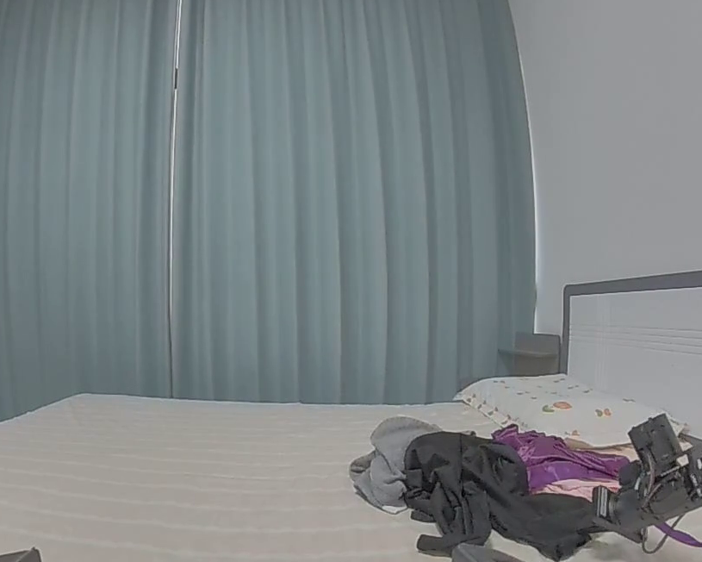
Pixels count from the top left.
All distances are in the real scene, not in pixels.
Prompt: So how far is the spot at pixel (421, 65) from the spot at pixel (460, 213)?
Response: Around 0.73 meters.

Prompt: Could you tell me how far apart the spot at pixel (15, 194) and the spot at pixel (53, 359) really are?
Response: Best guess: 0.89 meters.

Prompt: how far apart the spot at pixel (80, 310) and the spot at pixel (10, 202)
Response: They're about 0.72 meters apart.

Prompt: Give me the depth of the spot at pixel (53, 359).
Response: Estimated at 1.83 meters.

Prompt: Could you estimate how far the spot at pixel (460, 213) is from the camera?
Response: 2.07 meters or so.

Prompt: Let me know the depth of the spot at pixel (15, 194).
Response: 1.87 meters.

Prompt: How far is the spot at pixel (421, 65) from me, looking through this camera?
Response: Close to 2.09 meters.

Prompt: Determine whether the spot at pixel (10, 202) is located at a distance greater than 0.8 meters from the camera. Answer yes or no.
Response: Yes.

